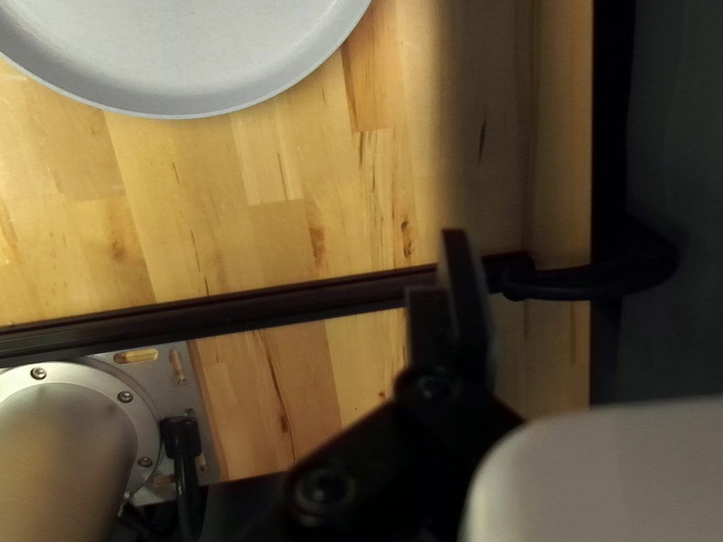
Q1. Can you tell if point column 220, row 305 is closer to the camera than point column 143, row 33?
A1. No

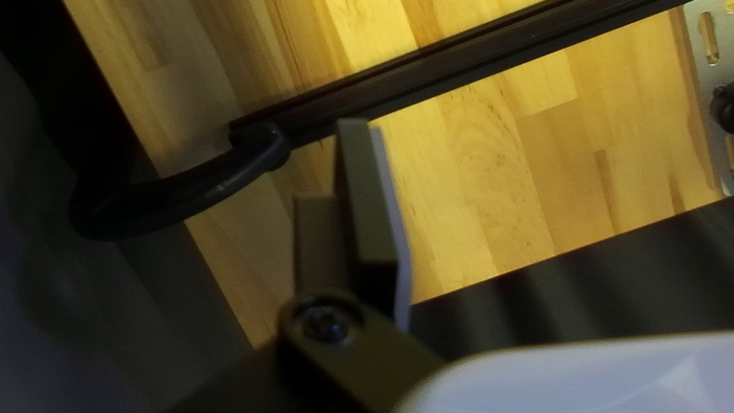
Q2. Can you tell if point column 283, row 380 is closer to the camera than point column 619, row 27?
A2. Yes

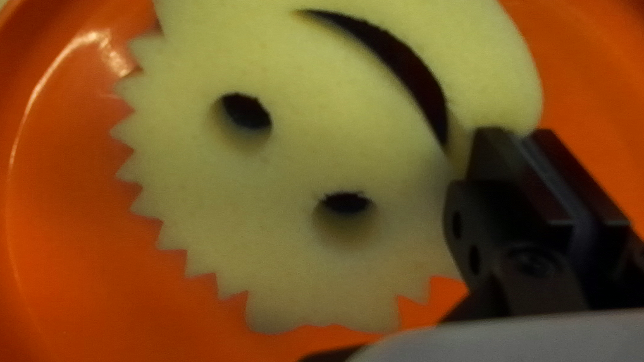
Q3. Can you tell if the smiley sponge at column 307, row 64 is closer to the camera than the orange-red plate at column 66, row 329?
A3. Yes

